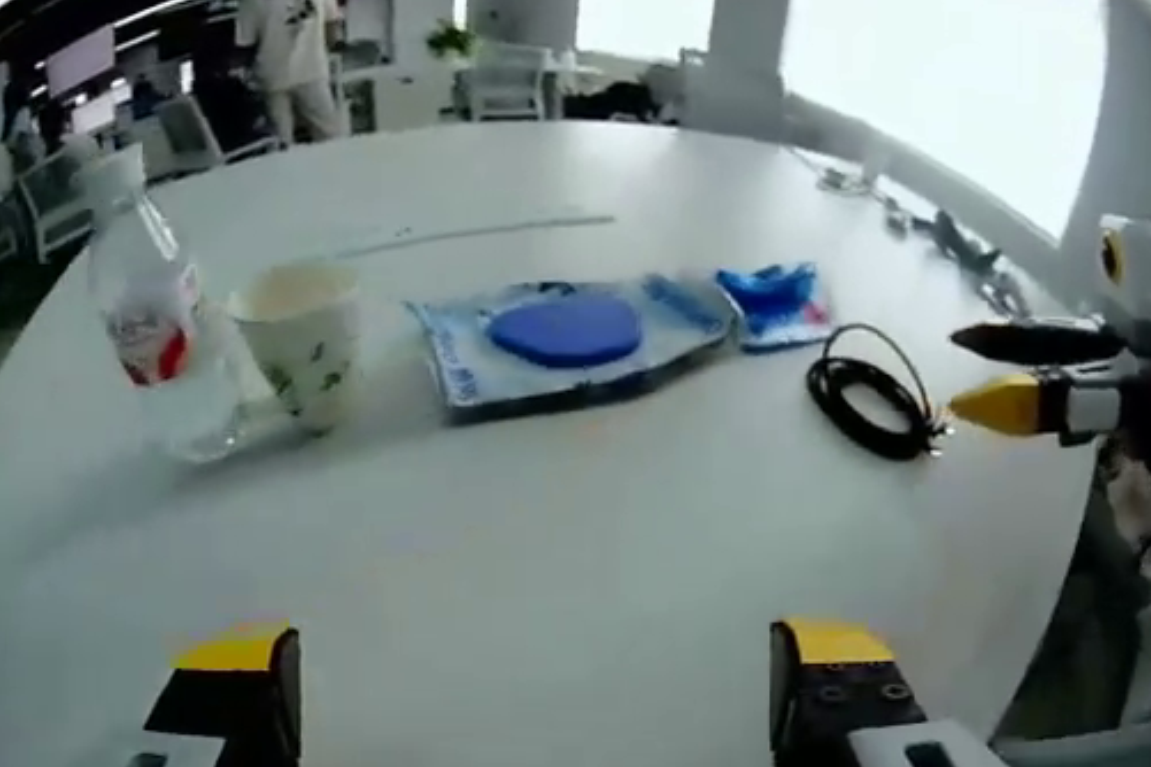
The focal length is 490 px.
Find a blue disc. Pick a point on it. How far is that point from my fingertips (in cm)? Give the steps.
Where the fingertips would meet: pixel (512, 613), depth ~ 12.4 cm
Blue disc: pixel (582, 329), depth ~ 32.4 cm
Ahead = object depth - fingertip depth = 32.4 - 12.4 = 20.0 cm
Right of the fingertips ~ 4.3 cm
Down from the fingertips ~ -11.5 cm
Distance = sqrt(ahead**2 + right**2 + down**2) = sqrt(20.0**2 + 4.3**2 + (-11.5)**2) = 23.5 cm
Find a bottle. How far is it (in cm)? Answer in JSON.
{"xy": [164, 329], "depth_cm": 18.0}
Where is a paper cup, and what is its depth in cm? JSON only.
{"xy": [297, 318], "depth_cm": 20.8}
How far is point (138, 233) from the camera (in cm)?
15.5
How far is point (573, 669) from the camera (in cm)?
18.1
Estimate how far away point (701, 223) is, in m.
0.53
